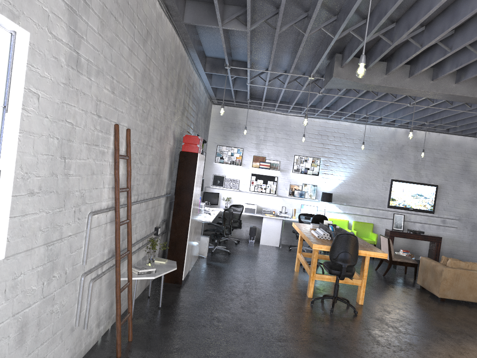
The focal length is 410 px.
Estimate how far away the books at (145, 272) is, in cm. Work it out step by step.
Edge pixels: (132, 270), (155, 272)
Actual span: about 27.3 cm
Apparent span = sqrt((155 - 132)^2 + (272 - 270)^2) = 23 px
Depth = focal length * actual span / apparent span = 410 * 27.3 / 23 = 486.7 cm
